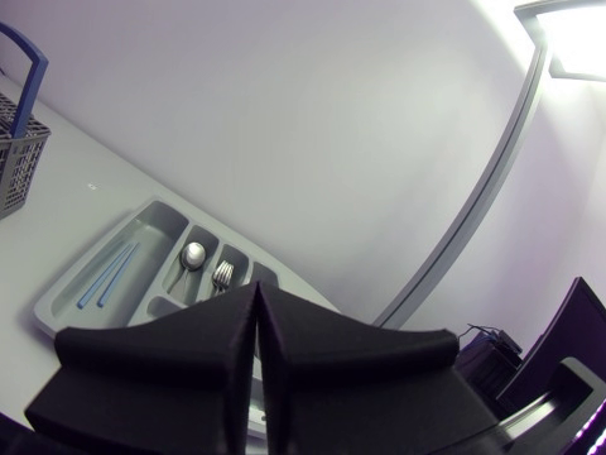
Is it the point at (374, 286) or the point at (33, 209) that's closer to the camera? Answer in a sentence.
Answer:
It looks like the point at (33, 209) is nearer.
Check which of the point at (215, 245) and the point at (198, 95) is farther from the camera. Tell me briefly.
Answer:
Looks like the point at (198, 95).
Give the depth of the point at (222, 233) relative to the camera. Answer in a sentence.
Answer:
The camera is 71.7 cm from the point at (222, 233).
